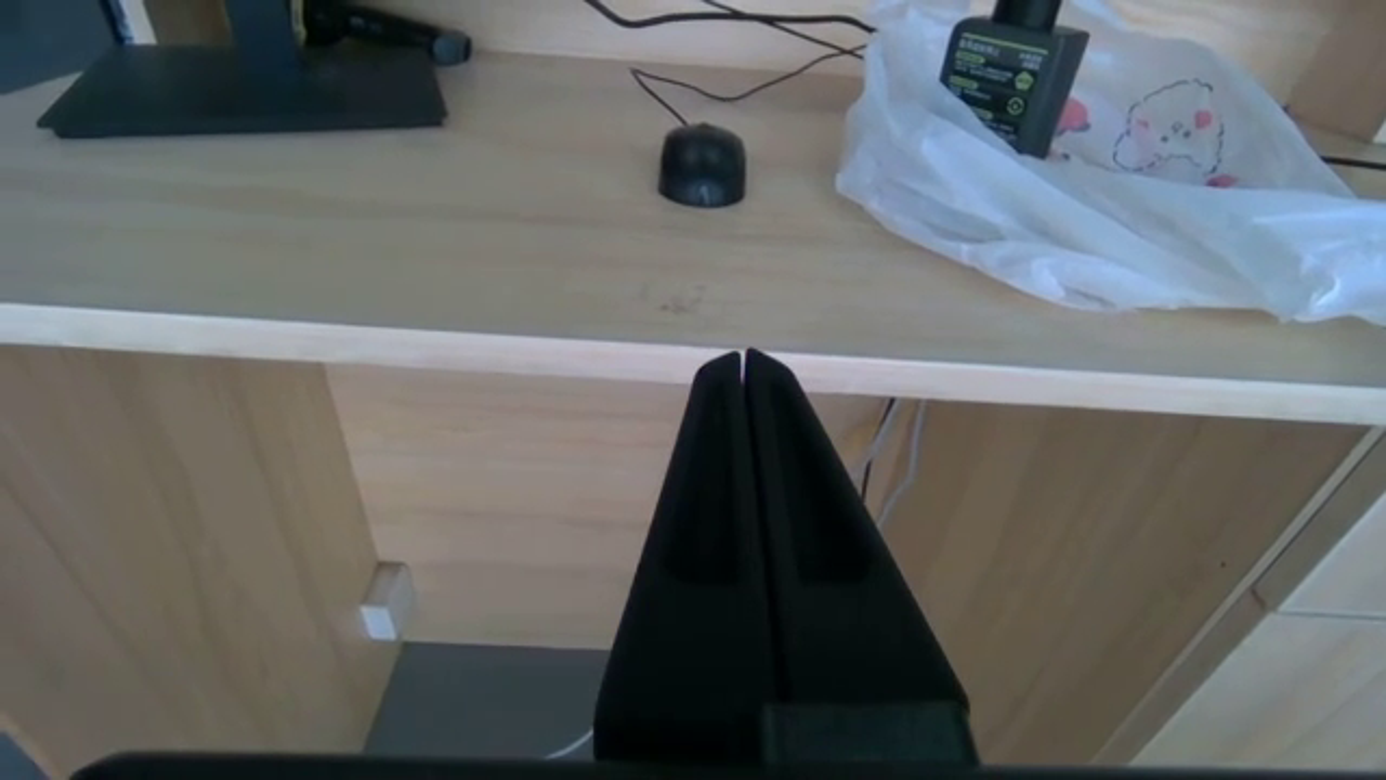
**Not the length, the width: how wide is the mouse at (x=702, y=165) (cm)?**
around 4.9 centimetres

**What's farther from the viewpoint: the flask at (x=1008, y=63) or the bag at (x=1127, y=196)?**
the flask

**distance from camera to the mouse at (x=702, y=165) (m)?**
around 0.405 metres

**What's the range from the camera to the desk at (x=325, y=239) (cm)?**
around 35.3 centimetres

